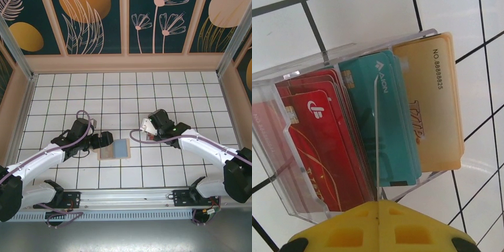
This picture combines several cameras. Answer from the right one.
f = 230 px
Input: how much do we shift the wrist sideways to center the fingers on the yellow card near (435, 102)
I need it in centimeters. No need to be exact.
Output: Probably 4 cm to the right.
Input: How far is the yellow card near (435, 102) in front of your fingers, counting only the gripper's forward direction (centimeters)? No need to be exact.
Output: 7 cm in the pointing direction.
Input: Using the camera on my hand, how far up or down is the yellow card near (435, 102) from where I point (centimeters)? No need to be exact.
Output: Estimate: 2 cm up.
